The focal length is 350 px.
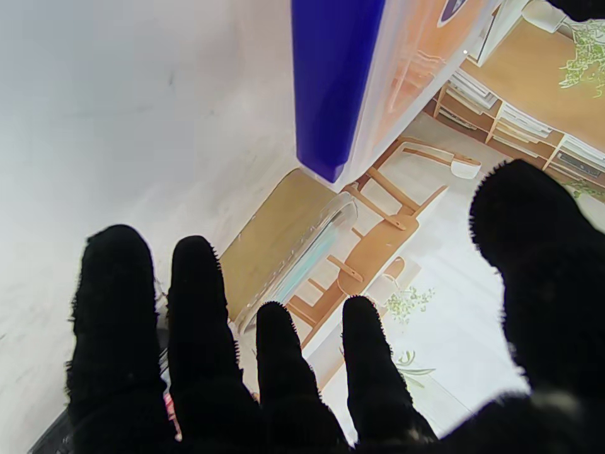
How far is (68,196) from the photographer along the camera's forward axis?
0.147 metres

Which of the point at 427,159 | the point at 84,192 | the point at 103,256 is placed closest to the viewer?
the point at 103,256

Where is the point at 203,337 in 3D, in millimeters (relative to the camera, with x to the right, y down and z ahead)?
(-28, 32, 101)

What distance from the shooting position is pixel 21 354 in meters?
0.186

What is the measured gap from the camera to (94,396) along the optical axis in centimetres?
8.0

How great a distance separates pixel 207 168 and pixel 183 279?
109 millimetres

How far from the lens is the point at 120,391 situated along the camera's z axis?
0.267 ft

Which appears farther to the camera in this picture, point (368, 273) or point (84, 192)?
point (368, 273)

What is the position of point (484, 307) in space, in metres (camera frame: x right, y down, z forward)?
(0.288, 0.127, 0.523)

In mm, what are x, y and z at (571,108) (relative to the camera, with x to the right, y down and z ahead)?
(534, -236, 649)

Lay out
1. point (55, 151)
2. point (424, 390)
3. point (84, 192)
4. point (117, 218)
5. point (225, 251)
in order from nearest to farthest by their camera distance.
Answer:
point (55, 151) → point (84, 192) → point (117, 218) → point (225, 251) → point (424, 390)

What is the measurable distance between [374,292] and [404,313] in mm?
56

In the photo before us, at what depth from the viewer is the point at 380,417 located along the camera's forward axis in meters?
0.106

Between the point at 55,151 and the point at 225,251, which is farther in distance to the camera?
the point at 225,251

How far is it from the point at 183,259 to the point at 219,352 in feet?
0.125

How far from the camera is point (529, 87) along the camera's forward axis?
667 mm

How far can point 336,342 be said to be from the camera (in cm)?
54.7

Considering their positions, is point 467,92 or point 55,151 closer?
point 55,151

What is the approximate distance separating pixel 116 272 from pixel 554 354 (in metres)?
0.099

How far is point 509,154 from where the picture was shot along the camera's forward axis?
0.639 metres

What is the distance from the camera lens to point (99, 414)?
77 millimetres

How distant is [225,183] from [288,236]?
85 mm

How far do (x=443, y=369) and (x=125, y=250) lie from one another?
522mm
